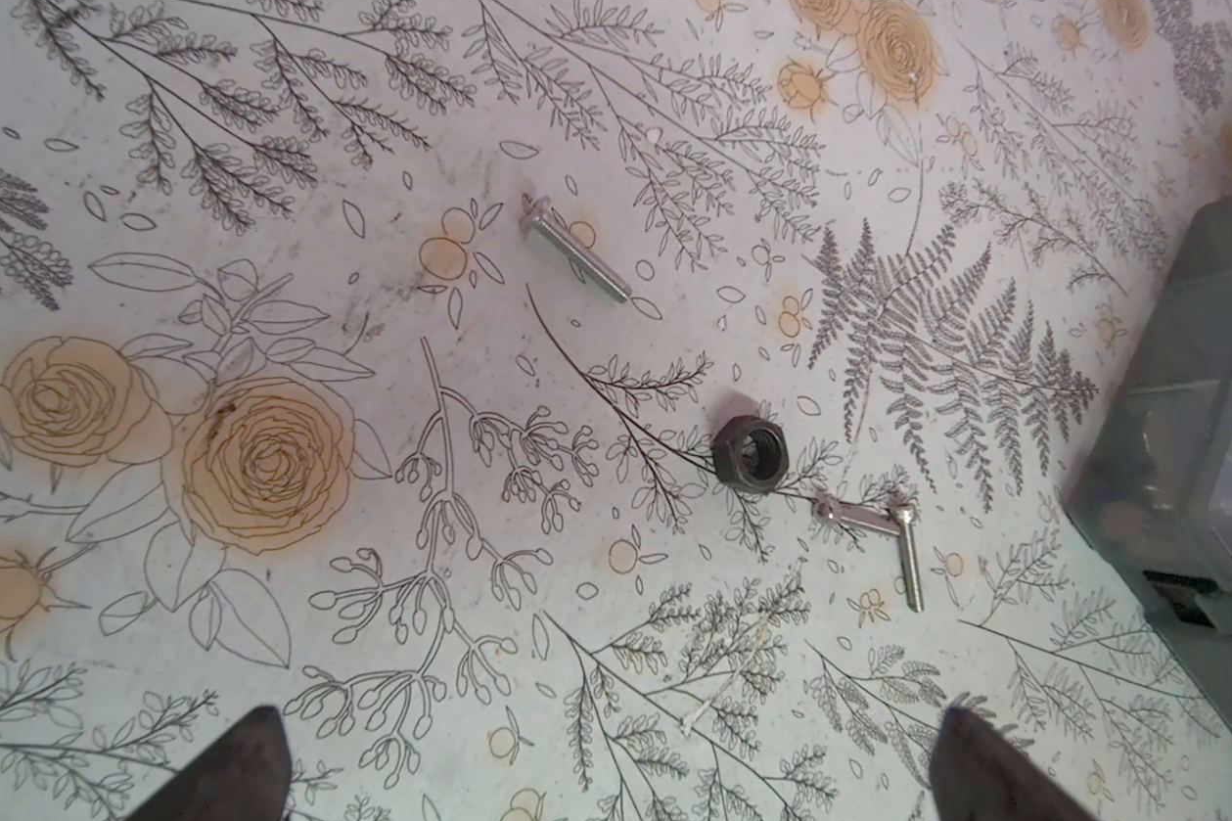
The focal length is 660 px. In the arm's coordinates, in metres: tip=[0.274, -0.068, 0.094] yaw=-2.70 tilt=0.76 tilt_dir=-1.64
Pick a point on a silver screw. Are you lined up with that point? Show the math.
Silver screw: at (539, 218)
Spot straight below the gripper: (482, 620)
Offset right in the image ≈ 0.012 m
Offset up in the image ≈ 0.104 m
Image right, in the arm's axes = (cos(yaw), sin(yaw)) = (cos(-2.70), sin(-2.70)) = (-0.904, -0.427)
Image up, in the arm's axes = (-sin(yaw), cos(yaw)) = (0.427, -0.904)
Move = offset right × image right + offset up × image up = 0.012 × (-0.904, -0.427) + 0.104 × (0.427, -0.904) = (0.034, -0.099) m
Goal = tip + move = (0.274, -0.068) + (0.034, -0.099) = (0.308, -0.167) m
Distance to move = √(0.034² + (-0.099)²) = 0.105 m
Lined up (within 0.02 m)? 0.105 ≥ 0.02, so no
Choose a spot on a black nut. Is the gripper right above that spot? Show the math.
Black nut: at (749, 446)
Spot straight below the gripper: (482, 620)
Offset right in the image ≈ 0.081 m
Offset up in the image ≈ 0.043 m
Image right, in the arm's axes = (cos(yaw), sin(yaw)) = (cos(-2.70), sin(-2.70)) = (-0.904, -0.427)
Image up, in the arm's axes = (-sin(yaw), cos(yaw)) = (0.427, -0.904)
Move = offset right × image right + offset up × image up = 0.081 × (-0.904, -0.427) + 0.043 × (0.427, -0.904) = (-0.055, -0.073) m
Goal = tip + move = (0.274, -0.068) + (-0.055, -0.073) = (0.219, -0.141) m
Distance to move = √((-0.055)² + (-0.073)²) = 0.091 m
Lined up (within 0.02 m)? 0.091 ≥ 0.02, so no
